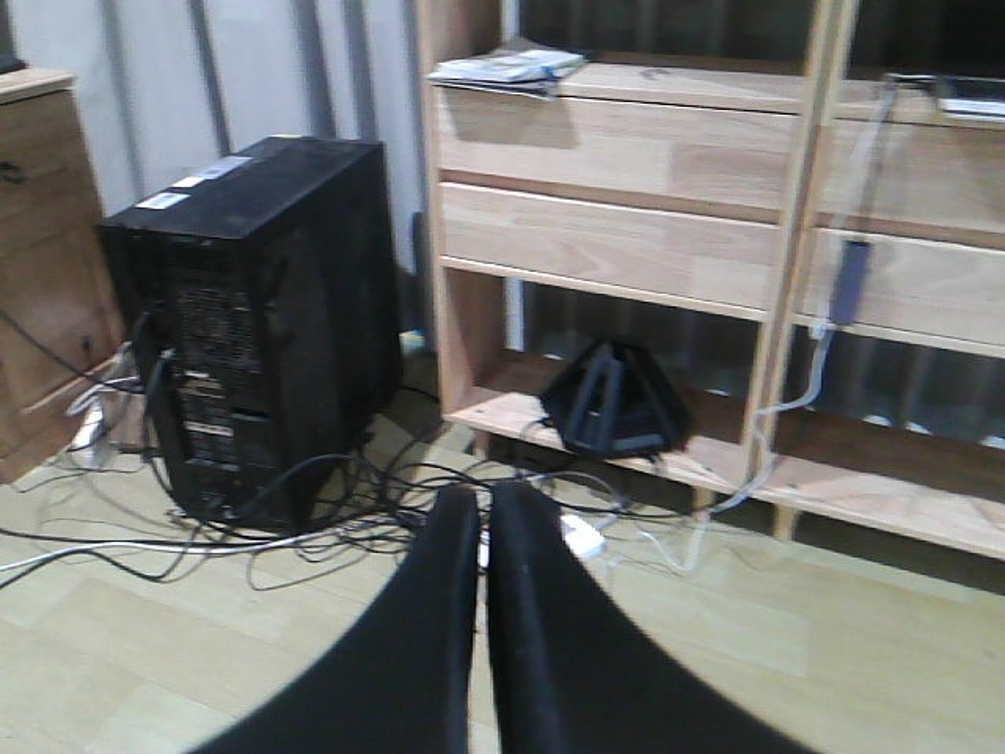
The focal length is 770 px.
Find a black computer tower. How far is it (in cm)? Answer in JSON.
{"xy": [253, 270], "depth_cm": 118.0}
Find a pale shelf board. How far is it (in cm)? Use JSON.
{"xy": [961, 522], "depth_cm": 127.5}
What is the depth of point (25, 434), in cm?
160.6
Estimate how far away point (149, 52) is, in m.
1.869
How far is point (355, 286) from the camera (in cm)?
152.8
